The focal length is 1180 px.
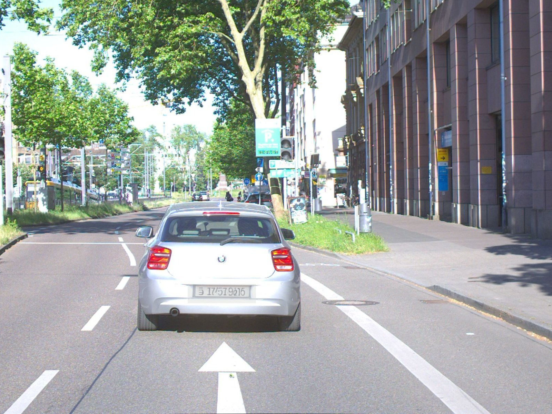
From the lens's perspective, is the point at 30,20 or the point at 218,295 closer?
the point at 218,295

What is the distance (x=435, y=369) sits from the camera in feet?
34.3

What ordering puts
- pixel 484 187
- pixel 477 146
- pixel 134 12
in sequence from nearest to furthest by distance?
1. pixel 484 187
2. pixel 477 146
3. pixel 134 12

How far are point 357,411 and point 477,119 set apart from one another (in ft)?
117

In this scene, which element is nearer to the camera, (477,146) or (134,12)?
(477,146)

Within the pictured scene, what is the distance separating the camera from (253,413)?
8167 millimetres

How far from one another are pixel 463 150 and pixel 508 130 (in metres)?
9.47

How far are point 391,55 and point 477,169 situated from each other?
27524 millimetres

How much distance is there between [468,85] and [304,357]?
33.1 m

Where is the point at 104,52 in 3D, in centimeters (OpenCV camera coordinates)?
(-695, -623, 4787)

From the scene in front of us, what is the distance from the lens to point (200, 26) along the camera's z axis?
51.4 m

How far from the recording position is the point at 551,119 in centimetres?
3031

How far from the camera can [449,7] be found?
154 ft

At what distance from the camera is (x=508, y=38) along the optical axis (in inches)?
1554

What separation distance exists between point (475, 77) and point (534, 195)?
10296 millimetres

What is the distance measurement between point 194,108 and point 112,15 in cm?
2485

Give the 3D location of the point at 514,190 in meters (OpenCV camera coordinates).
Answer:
(6.91, -0.46, 34.42)

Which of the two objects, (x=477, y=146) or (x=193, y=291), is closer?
(x=193, y=291)

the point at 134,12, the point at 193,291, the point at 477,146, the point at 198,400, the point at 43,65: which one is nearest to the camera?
the point at 198,400

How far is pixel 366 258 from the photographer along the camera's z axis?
88.8ft

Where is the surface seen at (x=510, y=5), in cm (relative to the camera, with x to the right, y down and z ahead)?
(677, -577, 3419)

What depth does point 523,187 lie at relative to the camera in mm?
33887

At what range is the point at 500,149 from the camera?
39.4 m
